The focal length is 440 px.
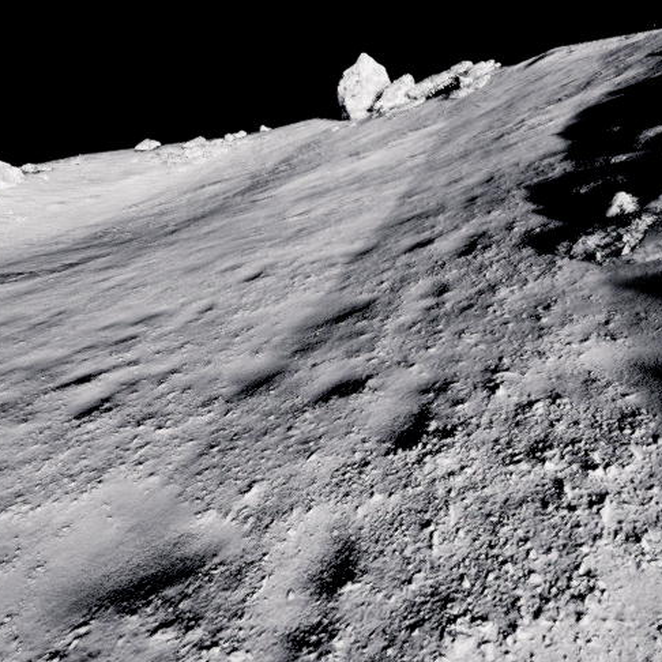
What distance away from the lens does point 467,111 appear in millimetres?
17410

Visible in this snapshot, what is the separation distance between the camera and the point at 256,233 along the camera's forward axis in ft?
39.4

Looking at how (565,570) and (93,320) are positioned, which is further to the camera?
(93,320)

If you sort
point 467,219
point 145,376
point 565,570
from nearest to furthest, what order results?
point 565,570 < point 145,376 < point 467,219

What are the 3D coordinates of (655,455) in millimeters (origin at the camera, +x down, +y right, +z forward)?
(874, 2270, 3023)

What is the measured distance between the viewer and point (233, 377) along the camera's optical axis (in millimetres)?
5481

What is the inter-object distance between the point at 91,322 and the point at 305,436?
21.2 feet

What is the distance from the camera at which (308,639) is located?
251cm

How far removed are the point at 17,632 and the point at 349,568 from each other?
7.67 feet

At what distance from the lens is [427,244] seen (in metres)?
7.74

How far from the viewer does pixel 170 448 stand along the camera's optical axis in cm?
443

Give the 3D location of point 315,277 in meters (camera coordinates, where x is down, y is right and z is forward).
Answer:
(-0.98, -0.29, 8.03)

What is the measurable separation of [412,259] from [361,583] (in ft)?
18.1

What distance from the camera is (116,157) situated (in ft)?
98.9

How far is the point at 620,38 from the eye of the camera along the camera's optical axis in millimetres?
18280

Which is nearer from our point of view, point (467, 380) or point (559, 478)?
point (559, 478)

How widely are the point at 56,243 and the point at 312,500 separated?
741 inches

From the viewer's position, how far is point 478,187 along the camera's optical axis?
9924 millimetres

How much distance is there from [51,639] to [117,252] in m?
13.2

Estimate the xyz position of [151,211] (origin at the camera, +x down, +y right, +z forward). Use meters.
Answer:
(-5.37, -8.12, 19.93)

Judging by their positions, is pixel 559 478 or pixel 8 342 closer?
pixel 559 478

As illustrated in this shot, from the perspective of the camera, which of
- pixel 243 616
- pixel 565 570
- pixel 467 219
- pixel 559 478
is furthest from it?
pixel 467 219

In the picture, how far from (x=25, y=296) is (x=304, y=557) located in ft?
39.2
